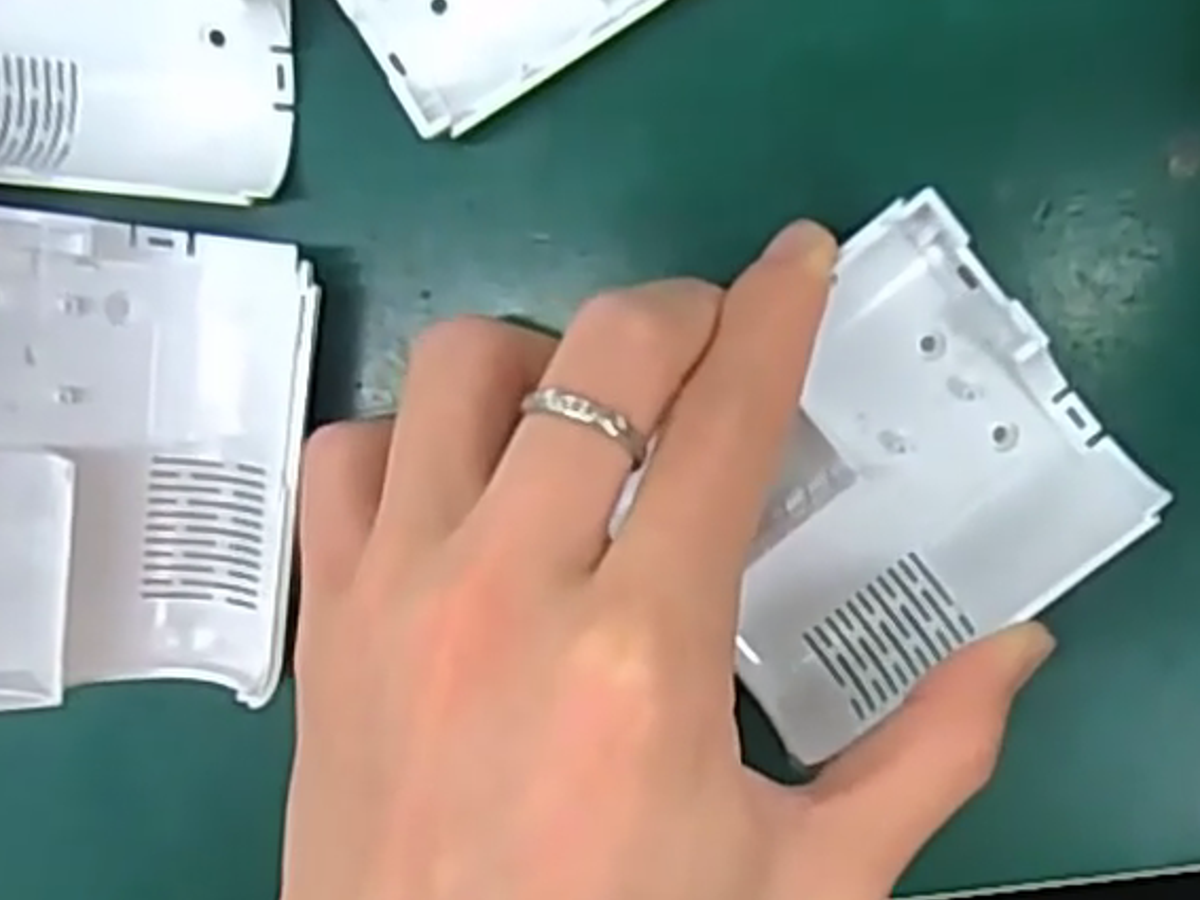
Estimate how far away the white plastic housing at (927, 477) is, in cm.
23.9
